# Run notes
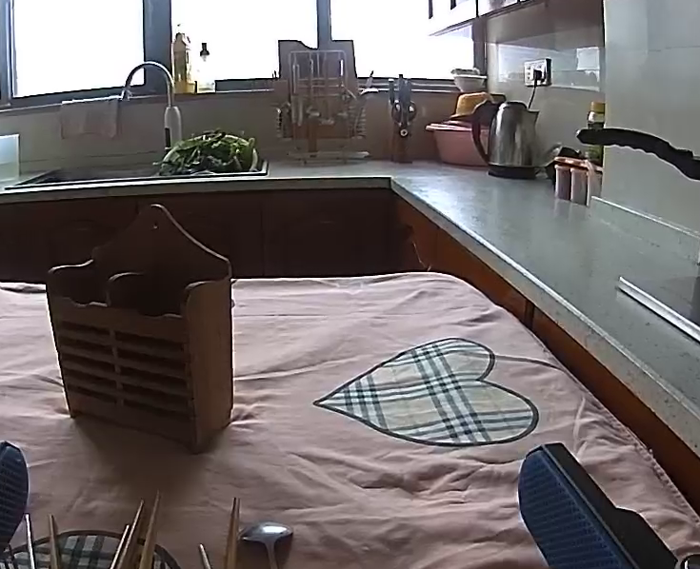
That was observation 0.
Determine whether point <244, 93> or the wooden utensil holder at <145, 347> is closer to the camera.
the wooden utensil holder at <145, 347>
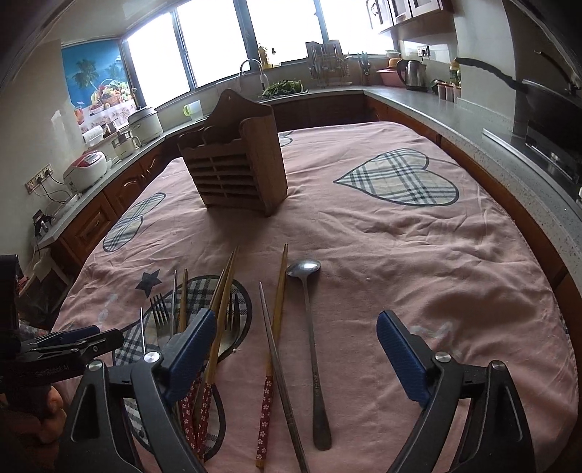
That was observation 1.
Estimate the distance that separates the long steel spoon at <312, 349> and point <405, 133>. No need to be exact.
2 feet
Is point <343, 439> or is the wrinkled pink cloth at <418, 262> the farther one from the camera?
the wrinkled pink cloth at <418, 262>
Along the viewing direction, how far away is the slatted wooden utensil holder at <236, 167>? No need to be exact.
1 foot
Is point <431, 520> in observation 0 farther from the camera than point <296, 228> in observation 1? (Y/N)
Y
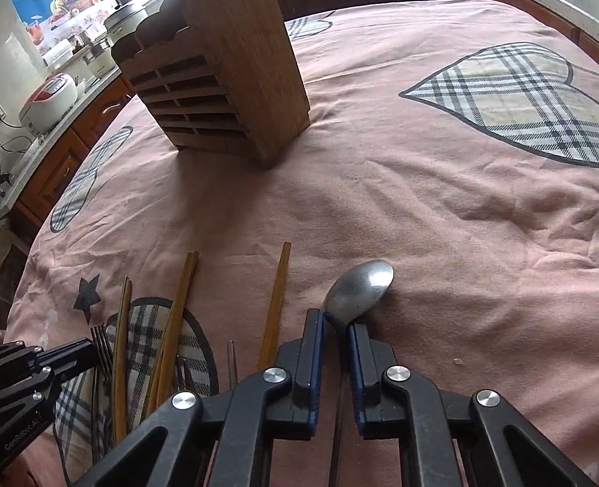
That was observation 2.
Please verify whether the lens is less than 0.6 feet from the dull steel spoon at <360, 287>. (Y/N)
Y
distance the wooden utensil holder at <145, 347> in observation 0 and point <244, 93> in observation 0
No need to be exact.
6 feet
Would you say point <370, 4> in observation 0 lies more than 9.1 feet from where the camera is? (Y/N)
N
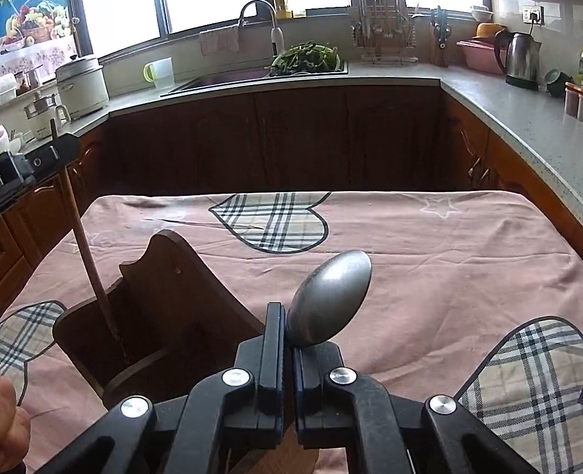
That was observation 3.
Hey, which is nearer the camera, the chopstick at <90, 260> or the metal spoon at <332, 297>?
the metal spoon
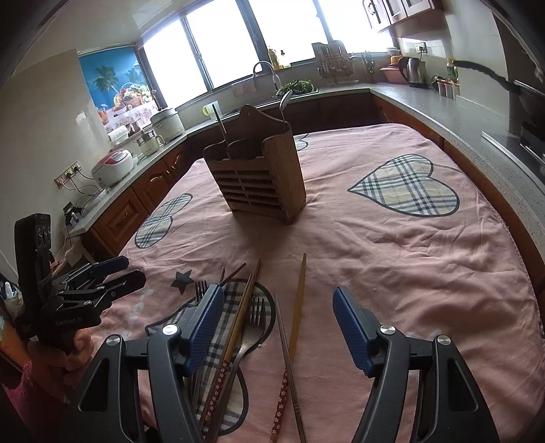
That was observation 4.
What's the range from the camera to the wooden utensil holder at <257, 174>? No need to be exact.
1 foot
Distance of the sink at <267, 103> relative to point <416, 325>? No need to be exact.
5 feet
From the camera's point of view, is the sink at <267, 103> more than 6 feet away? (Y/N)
N
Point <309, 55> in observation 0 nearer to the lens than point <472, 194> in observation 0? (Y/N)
N
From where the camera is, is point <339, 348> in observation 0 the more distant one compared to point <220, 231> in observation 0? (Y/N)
N
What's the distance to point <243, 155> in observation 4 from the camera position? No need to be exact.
1 foot
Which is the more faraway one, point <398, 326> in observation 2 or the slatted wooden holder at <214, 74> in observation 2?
the slatted wooden holder at <214, 74> in observation 2
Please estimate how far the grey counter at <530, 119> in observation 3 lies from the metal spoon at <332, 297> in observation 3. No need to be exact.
3 feet
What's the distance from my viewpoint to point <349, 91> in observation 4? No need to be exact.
3 feet
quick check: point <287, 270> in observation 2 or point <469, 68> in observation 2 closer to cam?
point <287, 270> in observation 2
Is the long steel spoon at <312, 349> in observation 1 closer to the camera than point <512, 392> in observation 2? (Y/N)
N
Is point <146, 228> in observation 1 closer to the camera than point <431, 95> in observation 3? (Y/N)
Y
